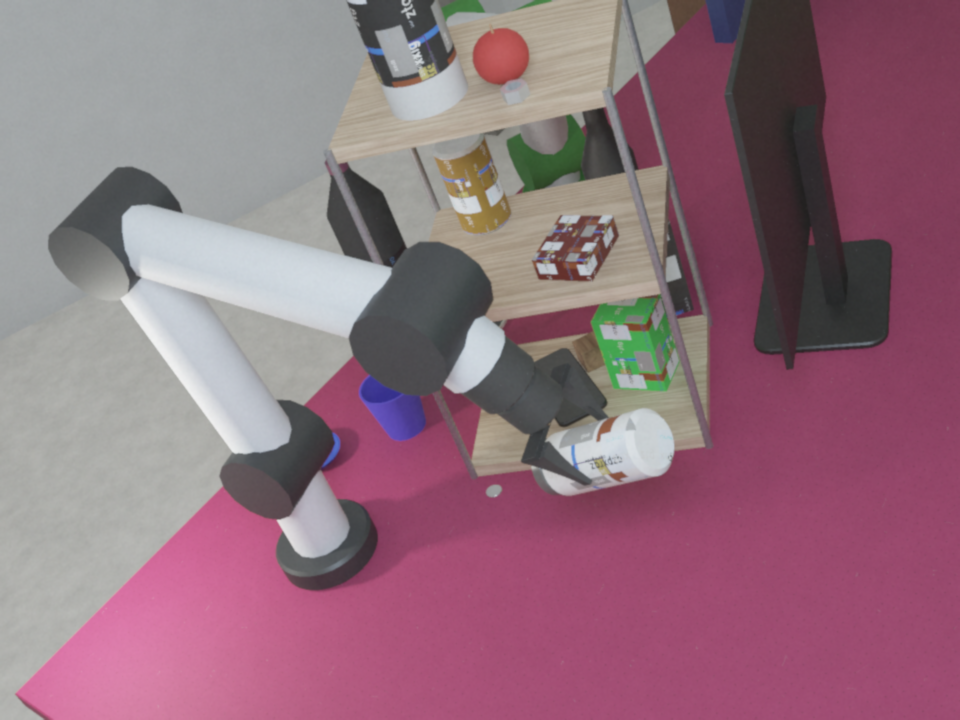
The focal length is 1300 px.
Q1. So how far away from us is the nut @ (515, 91) in this picture?
A1. Approx. 1.32 meters.

Q2. So how far away from us is the box @ (575, 248) in this picture?
A2. Approx. 1.48 meters.

Q3. So how far away from us is point (609, 397) in this picture?
A3. Approx. 1.70 meters.

Q4. So how far away from us is the can @ (472, 184) in this picture?
A4. Approx. 1.57 meters.

Q5. So how far away from us is point (563, 172) in this picture?
A5. Approx. 2.05 meters.

Q6. So how far away from us is point (540, 71) in this picture?
A6. Approx. 1.37 meters.

Q7. How far is it from the box @ (575, 248) over to the can @ (472, 184)?
A7. Approx. 0.17 meters.

Q8. In this photo, does point (352, 561) lie less than 3 meters from the point the shot was taken from?
A8. Yes.

